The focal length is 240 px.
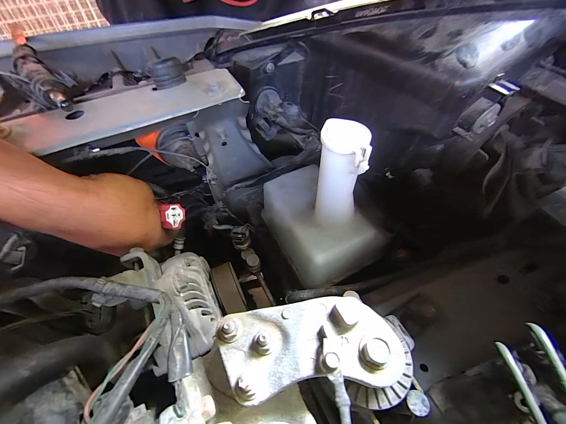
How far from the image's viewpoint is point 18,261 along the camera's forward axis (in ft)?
0.54

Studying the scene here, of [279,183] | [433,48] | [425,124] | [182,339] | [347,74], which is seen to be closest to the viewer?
[182,339]

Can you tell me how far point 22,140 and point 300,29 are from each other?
278 mm

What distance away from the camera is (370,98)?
23.8 centimetres

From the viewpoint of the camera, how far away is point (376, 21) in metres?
0.23

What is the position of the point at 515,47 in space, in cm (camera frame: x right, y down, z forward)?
(16.4, -11.6, 17.2)

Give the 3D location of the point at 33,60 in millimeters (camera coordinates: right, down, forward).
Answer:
(-243, -148, 238)

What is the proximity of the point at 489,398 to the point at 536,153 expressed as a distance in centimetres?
21.9

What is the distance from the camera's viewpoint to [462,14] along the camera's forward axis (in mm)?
194

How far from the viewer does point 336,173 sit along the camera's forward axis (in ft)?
0.78

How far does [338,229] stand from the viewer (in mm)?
296

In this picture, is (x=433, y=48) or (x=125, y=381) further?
(x=433, y=48)

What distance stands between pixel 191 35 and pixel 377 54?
0.23 m

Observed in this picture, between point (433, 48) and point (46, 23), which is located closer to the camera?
point (433, 48)

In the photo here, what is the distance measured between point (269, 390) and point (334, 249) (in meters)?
0.15

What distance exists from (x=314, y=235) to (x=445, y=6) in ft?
0.78

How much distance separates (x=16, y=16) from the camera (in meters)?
1.46

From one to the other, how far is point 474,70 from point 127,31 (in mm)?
370

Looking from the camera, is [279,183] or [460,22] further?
[279,183]

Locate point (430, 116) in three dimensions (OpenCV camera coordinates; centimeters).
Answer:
(12.8, -8.3, 21.2)

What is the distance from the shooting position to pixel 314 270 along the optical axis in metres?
0.29

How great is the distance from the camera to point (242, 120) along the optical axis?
31.2 centimetres

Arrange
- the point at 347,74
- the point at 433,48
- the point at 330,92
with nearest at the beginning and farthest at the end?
the point at 433,48, the point at 347,74, the point at 330,92
